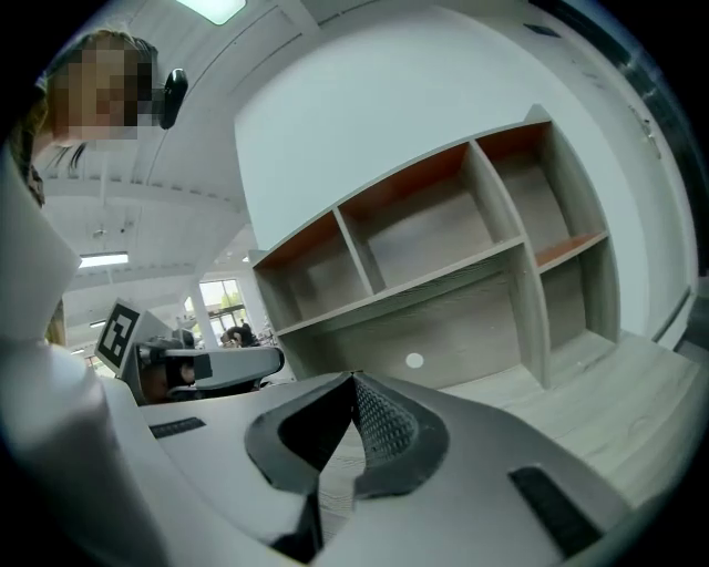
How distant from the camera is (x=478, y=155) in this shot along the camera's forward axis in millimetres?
228

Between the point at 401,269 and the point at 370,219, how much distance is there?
16.5 centimetres

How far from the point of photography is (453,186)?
1.176ft

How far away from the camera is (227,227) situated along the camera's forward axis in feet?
7.177

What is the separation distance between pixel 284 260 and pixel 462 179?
567 mm

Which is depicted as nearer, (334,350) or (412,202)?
(412,202)

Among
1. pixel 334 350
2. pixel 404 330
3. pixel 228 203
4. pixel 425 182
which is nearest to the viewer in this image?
pixel 425 182

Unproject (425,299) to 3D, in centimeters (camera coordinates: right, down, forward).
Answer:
(17.9, 3.0, 41.0)

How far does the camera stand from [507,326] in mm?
346

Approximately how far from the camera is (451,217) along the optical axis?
37.4cm

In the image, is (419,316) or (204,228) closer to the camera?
(419,316)

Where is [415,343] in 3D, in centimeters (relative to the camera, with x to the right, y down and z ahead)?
(16.9, 15.8, 44.4)

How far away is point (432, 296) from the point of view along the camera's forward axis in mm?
403

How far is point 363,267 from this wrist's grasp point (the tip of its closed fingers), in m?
0.249

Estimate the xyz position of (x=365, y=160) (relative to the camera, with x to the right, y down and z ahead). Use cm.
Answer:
(2.7, -37.8, 42.4)

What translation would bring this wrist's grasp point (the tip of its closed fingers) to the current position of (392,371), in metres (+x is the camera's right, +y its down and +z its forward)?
(0.120, 0.205, 0.371)

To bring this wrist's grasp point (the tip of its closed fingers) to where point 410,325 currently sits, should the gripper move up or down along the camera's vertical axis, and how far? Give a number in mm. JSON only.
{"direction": "down", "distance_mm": 50}

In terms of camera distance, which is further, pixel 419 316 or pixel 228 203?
pixel 228 203

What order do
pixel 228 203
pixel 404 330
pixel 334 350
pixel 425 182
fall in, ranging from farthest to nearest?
pixel 228 203 > pixel 334 350 > pixel 404 330 > pixel 425 182

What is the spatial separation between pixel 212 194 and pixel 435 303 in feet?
8.806

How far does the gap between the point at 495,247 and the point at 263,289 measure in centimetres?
56.7

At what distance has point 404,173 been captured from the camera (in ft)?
0.973

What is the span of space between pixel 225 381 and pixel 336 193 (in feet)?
1.696

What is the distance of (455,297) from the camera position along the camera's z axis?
39.1 cm

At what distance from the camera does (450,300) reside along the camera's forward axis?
0.397 meters

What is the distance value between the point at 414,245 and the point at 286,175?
1.723 ft

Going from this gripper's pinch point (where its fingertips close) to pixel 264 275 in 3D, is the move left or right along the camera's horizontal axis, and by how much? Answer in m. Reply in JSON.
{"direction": "left", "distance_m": 0.275}
